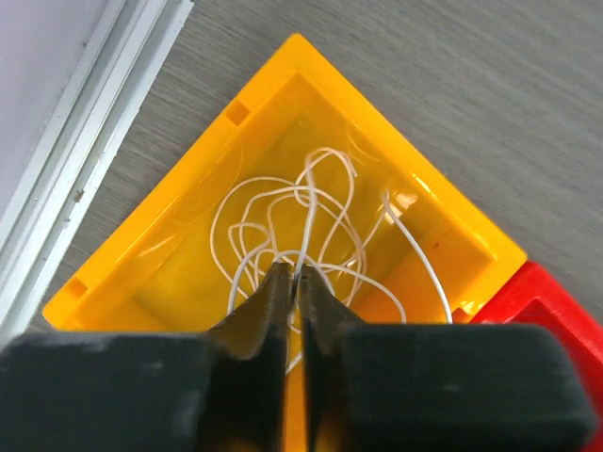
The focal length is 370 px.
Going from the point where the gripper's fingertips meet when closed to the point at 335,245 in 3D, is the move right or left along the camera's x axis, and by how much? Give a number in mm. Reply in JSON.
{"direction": "right", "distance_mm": 23}

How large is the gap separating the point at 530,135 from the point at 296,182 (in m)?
0.136

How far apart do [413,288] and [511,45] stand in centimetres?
14.8

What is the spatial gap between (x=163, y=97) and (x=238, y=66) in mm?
46

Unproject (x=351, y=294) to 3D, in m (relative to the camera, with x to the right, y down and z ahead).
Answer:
(0.028, 0.038, 0.213)

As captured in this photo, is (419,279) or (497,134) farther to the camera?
(497,134)

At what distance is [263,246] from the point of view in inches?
8.34

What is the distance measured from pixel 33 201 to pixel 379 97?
215 millimetres

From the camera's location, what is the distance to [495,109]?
0.207 meters

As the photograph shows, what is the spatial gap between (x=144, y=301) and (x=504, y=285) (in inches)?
7.25

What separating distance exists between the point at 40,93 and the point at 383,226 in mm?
213

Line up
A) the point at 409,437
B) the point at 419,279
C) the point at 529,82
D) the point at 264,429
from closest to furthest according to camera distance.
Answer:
the point at 409,437 → the point at 264,429 → the point at 419,279 → the point at 529,82

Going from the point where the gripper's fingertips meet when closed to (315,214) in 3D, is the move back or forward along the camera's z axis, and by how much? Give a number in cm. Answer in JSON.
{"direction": "forward", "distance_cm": 6.1}

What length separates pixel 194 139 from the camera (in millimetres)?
208

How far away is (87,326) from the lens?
16.9 cm

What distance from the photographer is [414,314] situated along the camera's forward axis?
0.164 m

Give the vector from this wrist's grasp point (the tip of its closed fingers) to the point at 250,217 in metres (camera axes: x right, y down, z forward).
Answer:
(-0.026, -0.024, 0.061)

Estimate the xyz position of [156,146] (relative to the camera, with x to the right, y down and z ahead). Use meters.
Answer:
(-0.083, -0.046, 0.209)

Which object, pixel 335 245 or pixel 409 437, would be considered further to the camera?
pixel 335 245

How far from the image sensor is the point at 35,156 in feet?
0.731

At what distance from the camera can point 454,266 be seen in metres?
0.151

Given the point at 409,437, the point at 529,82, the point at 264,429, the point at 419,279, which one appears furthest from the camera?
the point at 529,82

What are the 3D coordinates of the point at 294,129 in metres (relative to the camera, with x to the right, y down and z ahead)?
(-0.004, -0.054, 0.205)

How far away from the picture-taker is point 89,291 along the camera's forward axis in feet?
0.452

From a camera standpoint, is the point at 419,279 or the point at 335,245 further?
the point at 335,245

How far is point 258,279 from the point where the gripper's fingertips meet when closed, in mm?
66

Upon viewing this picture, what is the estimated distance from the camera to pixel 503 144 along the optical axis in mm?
209
